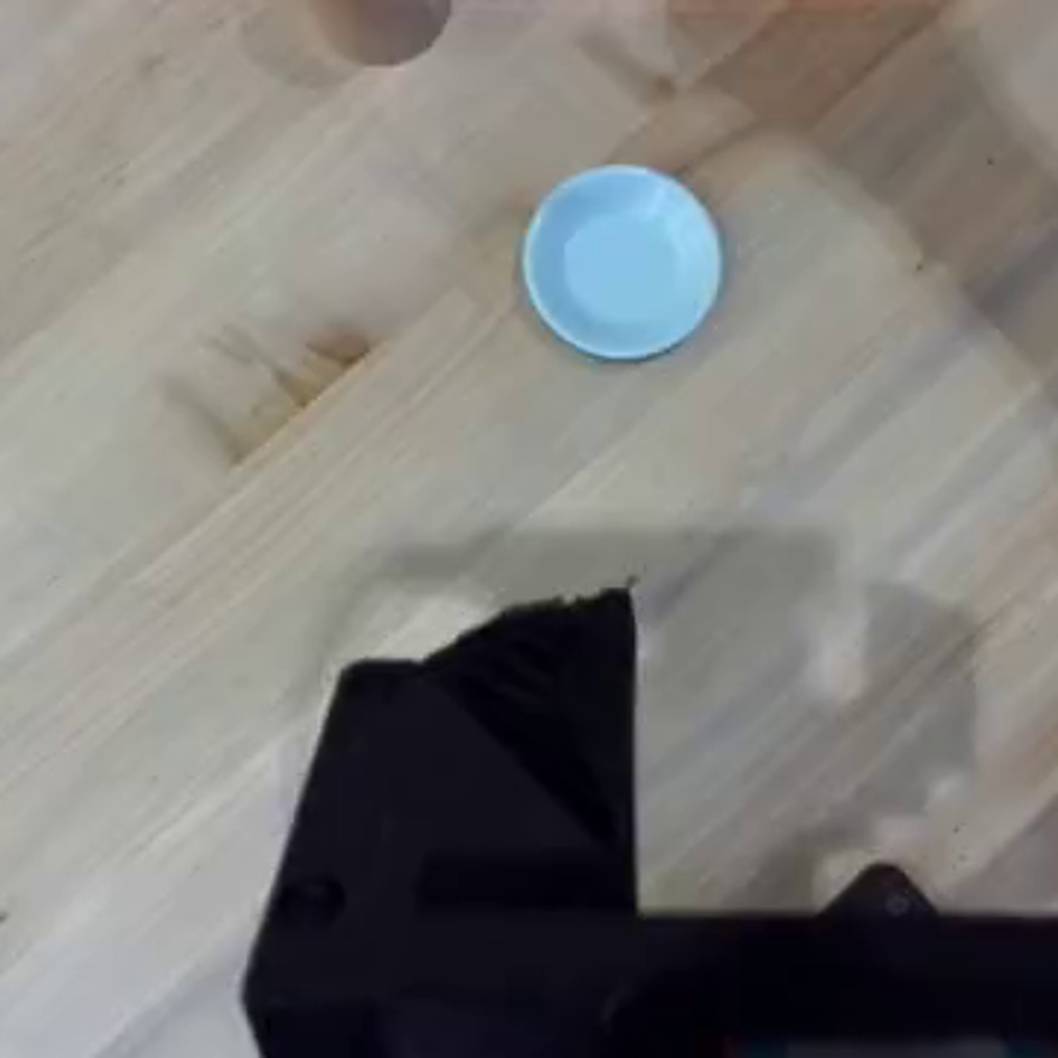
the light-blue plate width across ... 79 millimetres
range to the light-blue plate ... 435 millimetres
